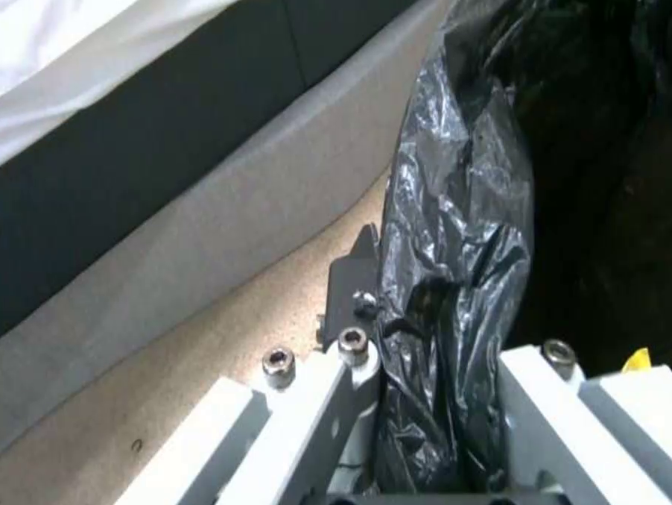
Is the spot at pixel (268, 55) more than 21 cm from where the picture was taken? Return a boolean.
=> True
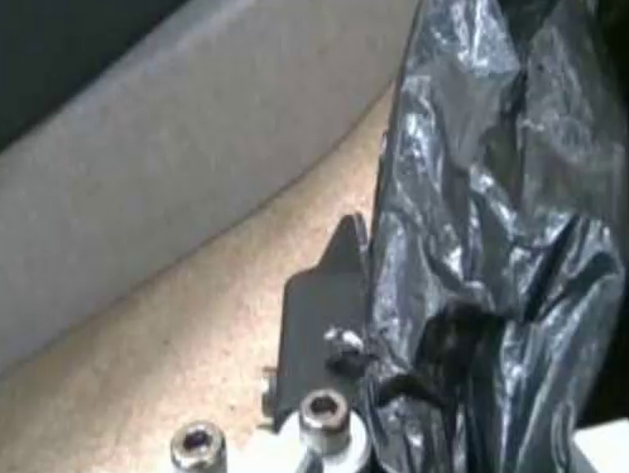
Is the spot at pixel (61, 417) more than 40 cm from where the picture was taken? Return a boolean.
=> True
